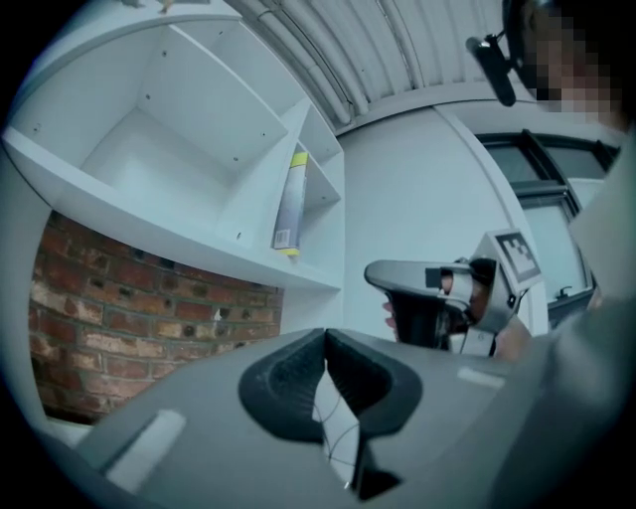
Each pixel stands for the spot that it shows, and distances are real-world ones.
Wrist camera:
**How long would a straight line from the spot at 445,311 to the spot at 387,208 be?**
It comes to 0.770 m.

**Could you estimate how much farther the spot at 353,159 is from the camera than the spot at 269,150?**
Something like 0.746 m.

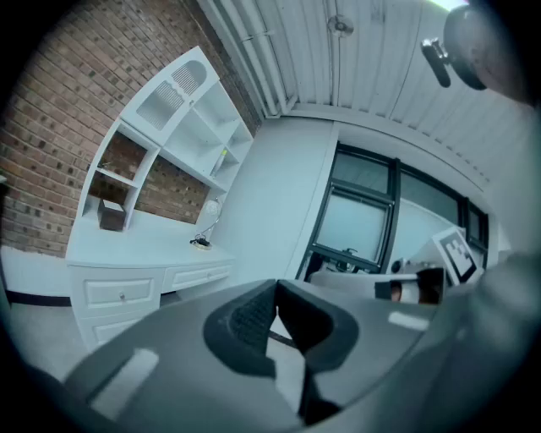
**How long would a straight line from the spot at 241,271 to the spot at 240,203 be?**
It comes to 0.779 m.

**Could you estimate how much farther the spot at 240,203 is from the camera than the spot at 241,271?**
Something like 0.199 m.

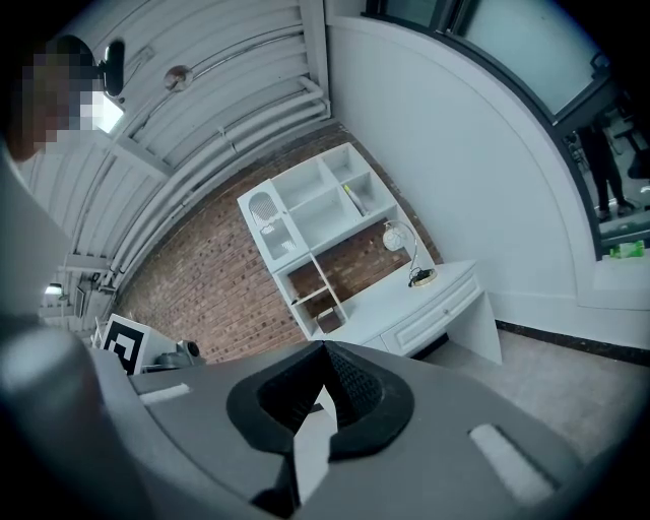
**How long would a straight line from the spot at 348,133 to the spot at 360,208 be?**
It comes to 1.159 m.

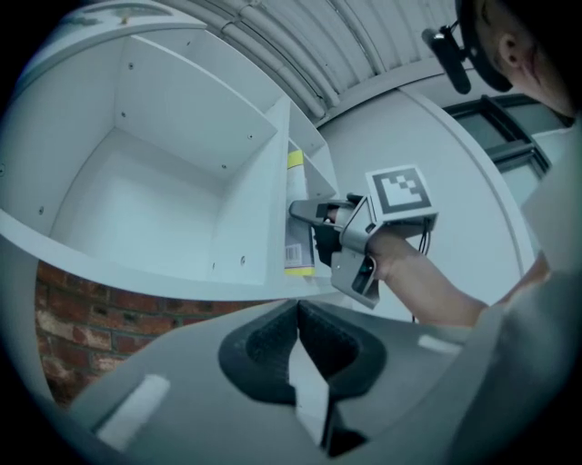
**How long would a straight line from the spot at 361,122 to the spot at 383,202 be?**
It comes to 1.288 m.

